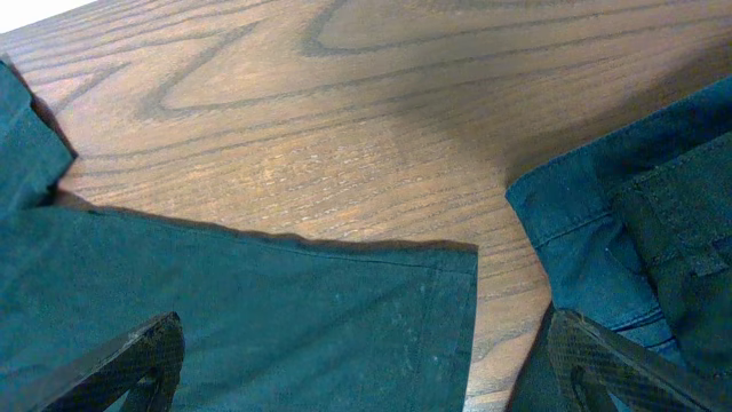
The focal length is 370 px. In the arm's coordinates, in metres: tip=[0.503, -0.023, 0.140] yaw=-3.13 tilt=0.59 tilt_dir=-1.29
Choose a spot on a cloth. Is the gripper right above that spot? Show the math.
Cloth: pixel (328, 327)
Going straight down, the gripper lands at: (404, 289)
Gap right in the image ≈ -0.050 m
Gap up in the image ≈ -0.026 m
Image right, in the arm's axes = (cos(yaw), sin(yaw)) = (cos(-3.13), sin(-3.13)) = (-1.000, -0.012)
Image up, in the arm's axes = (-sin(yaw), cos(yaw)) = (0.012, -1.000)
Move = gap right · image right + gap up · image up = -0.050 · (-1.000, -0.012) + (-0.026) · (0.012, -1.000) = (0.050, 0.027) m
Target = tip + move = (0.503, -0.023) + (0.050, 0.027) = (0.553, 0.004) m
Distance to move = √(0.050² + 0.027²) = 0.057 m
Lined up (within 0.02 m)? 0.057 ≥ 0.02, so no
